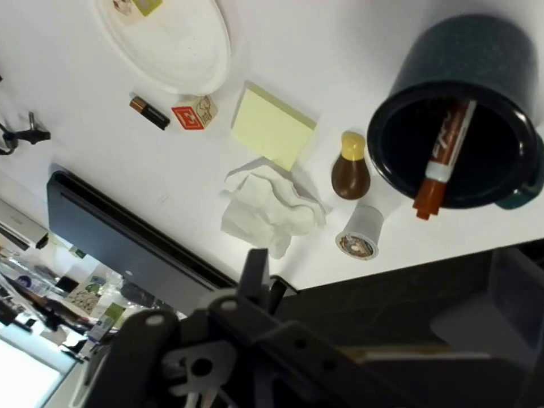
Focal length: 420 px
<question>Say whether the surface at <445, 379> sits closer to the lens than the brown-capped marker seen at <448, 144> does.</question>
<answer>Yes</answer>
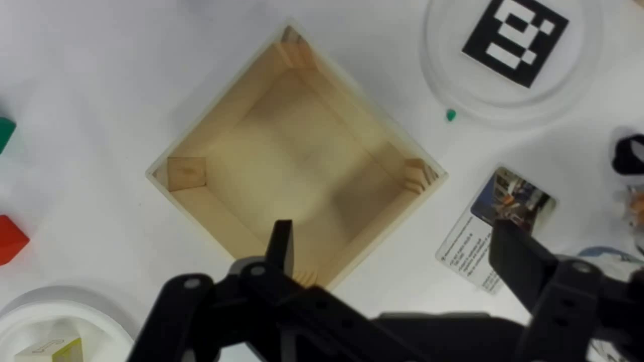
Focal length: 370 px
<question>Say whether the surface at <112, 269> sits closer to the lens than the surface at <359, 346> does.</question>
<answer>No</answer>
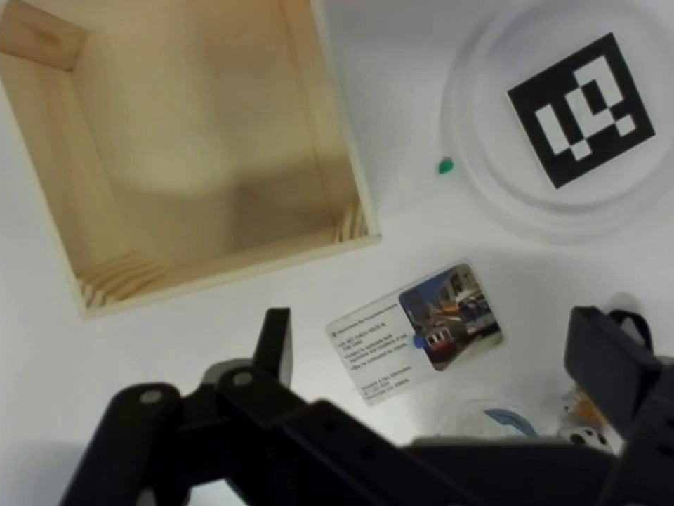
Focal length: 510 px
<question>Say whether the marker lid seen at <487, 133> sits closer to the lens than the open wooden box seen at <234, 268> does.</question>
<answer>No</answer>
